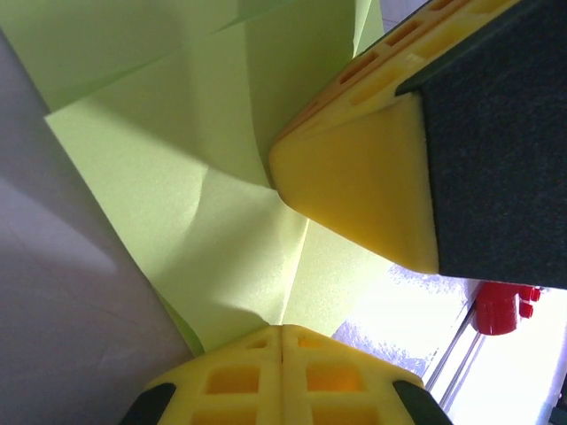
Question: Tell me the distance between pixel (426, 127) and pixel (257, 366). Use cm. Answer in a sentence.
Answer: Pixel (426, 127) and pixel (257, 366) sit about 5.4 cm from each other.

Question: From the camera's point of view, which is nearer: pixel (308, 180) or pixel (28, 130)? Answer in a sentence.
Answer: Between pixel (308, 180) and pixel (28, 130), the one closer to the camera is pixel (28, 130).

Question: Measured from the camera, is pixel (500, 259) farther than pixel (376, 266)?
Answer: no

Question: How far does the camera sit from pixel (426, 127)? Use cm. Answer in a sentence.
Answer: Relative to the camera, pixel (426, 127) sits at a depth of 5.1 cm.

Question: How far are pixel (28, 130) and pixel (285, 72) from each other? Use cm. Answer in a sentence.
Answer: The real-world distance between pixel (28, 130) and pixel (285, 72) is approximately 5.3 cm.

Question: Camera distance of pixel (257, 366)? Use cm. Answer in a sentence.
Answer: Pixel (257, 366) is at a depth of 7.0 cm.

Question: Pixel (285, 72) is how far from the camera? Use cm. Answer in a sentence.
Answer: Pixel (285, 72) lies at roughly 8.0 cm from the camera.

